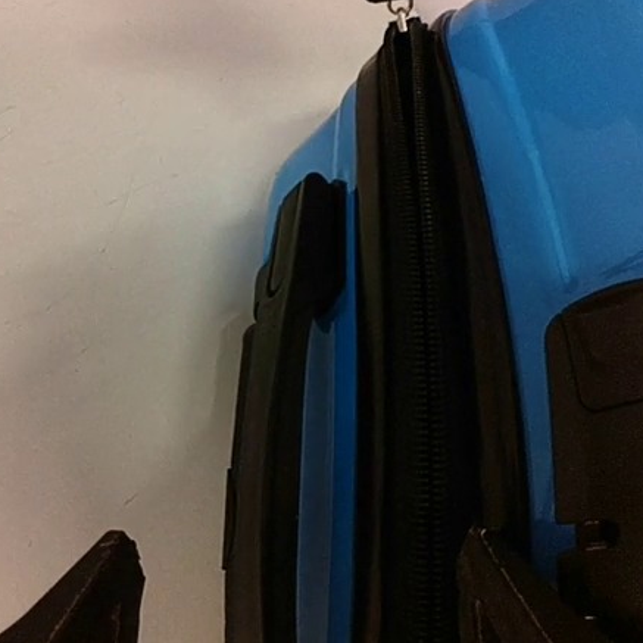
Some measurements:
Input: To crop this photo so the side handle seen at (289, 390) is cut out but the combination lock seen at (642, 434) stays in, which side should be trimmed: left or right?
Output: left
Input: If a divider is placed between the combination lock seen at (642, 434) and the side handle seen at (289, 390), on which side of it in the image does the side handle seen at (289, 390) end up, right or left?
Output: left
Input: With view-space z negative in front of the camera, would the combination lock seen at (642, 434) or the side handle seen at (289, 390) have a z of greater magnitude? Answer the side handle seen at (289, 390) or the combination lock seen at (642, 434).
Output: the side handle
Input: If a cord tied at the lens exactly reached the combination lock seen at (642, 434), would it be too short for the side handle seen at (289, 390)?
Output: yes
